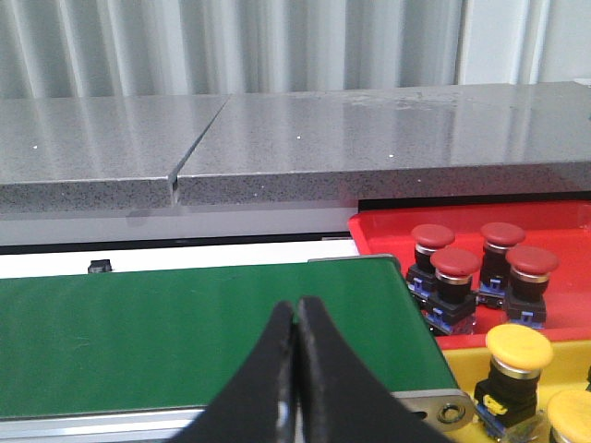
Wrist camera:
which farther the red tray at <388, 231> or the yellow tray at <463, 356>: red tray
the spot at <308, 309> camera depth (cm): 10.4
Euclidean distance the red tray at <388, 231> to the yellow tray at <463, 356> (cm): 24.2
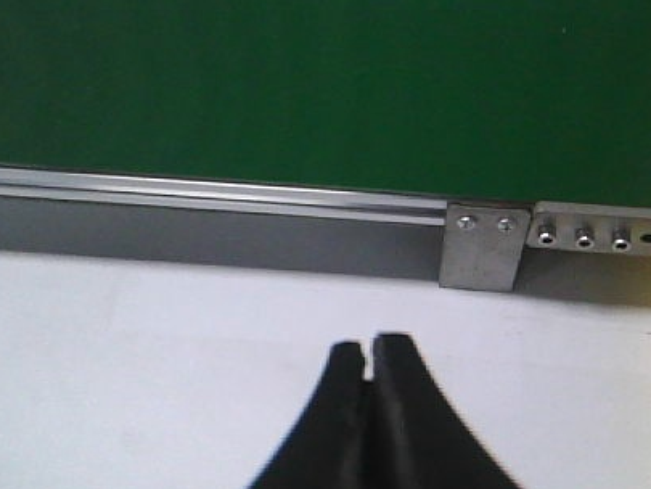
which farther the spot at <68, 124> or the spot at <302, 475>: spot at <68, 124>
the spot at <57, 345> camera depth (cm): 36.4
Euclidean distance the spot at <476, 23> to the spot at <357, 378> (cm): 28.7
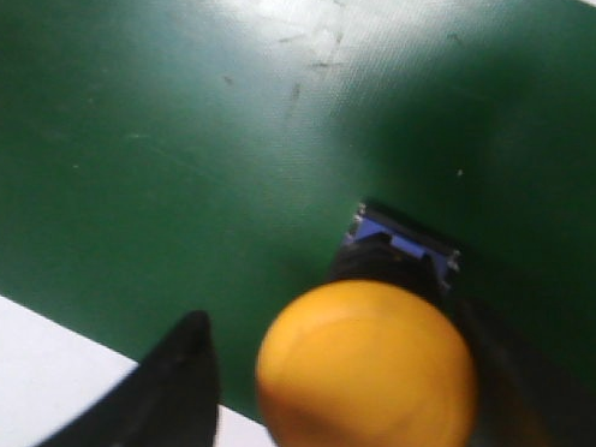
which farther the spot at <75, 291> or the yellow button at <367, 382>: spot at <75, 291>
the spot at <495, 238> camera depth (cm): 16.4
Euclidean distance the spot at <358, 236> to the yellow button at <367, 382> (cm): 7.4
